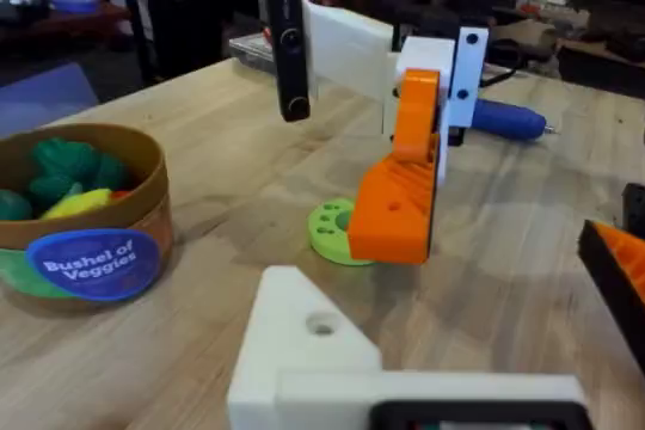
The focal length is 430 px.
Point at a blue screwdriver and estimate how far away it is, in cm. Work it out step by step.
Location: (510, 121)
Edge pixels: (511, 139), (518, 106)
Size in pixels = sqrt((518 - 511)^2 + (139 - 106)^2) = 34 px
Actual size ≈ 4.7 cm
Depth = focal length * actual size / size in pixels = 430 * 4.7 / 34 = 59.4 cm
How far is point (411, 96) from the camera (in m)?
0.233
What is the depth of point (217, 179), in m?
0.492
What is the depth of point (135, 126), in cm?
57.1
